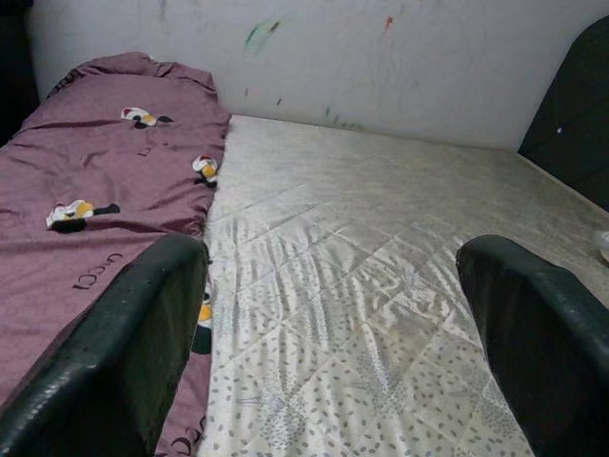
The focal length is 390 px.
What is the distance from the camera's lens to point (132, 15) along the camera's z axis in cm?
120.5

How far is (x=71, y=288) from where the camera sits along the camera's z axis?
55.5 centimetres

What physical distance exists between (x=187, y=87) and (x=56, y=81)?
0.446 m

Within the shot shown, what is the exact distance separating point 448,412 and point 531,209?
85.9cm

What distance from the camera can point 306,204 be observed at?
3.061 feet

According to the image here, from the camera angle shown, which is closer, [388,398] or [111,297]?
[111,297]

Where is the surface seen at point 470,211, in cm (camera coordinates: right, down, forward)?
(45.8, -3.6, 106.7)

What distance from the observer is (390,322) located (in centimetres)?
65.1

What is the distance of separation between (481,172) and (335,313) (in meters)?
0.965

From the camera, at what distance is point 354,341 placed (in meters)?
0.601

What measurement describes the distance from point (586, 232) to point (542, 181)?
353 mm

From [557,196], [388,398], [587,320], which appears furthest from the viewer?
[557,196]

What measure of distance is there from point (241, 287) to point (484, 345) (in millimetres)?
590

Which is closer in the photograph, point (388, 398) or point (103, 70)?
point (388, 398)

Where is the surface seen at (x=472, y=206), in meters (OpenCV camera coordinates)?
(0.481, -0.053, 1.108)

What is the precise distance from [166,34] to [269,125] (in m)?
0.430

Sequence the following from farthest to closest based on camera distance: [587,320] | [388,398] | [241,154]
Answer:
[241,154] → [388,398] → [587,320]

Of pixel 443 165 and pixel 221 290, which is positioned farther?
pixel 443 165

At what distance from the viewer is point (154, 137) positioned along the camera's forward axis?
1.013m

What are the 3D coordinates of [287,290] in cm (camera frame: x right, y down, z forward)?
(-2.8, 11.4, 67.0)

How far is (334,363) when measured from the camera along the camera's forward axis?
1.839 ft

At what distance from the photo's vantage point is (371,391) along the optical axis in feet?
1.743

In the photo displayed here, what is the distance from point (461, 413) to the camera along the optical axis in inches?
20.75
